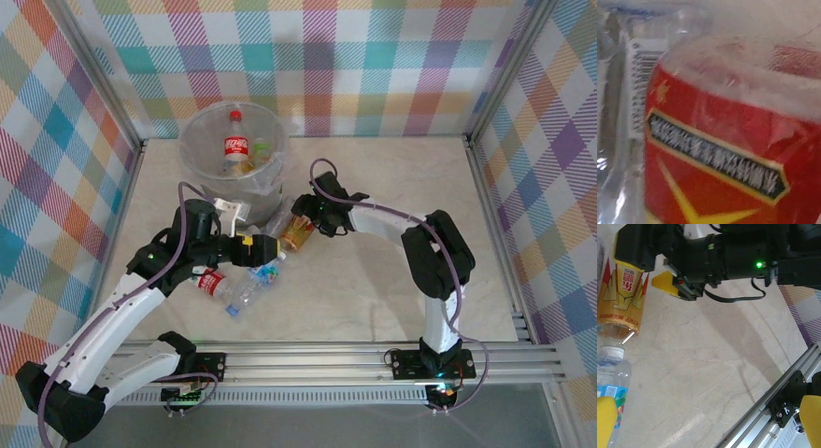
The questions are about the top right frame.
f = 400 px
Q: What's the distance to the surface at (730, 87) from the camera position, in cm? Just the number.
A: 8.0
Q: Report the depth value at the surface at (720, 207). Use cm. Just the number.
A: 8.4
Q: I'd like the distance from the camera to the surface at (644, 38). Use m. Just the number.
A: 0.124
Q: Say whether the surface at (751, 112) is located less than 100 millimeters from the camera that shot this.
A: yes
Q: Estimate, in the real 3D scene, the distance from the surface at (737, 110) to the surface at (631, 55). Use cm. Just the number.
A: 5.9
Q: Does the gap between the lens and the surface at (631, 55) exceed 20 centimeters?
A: no
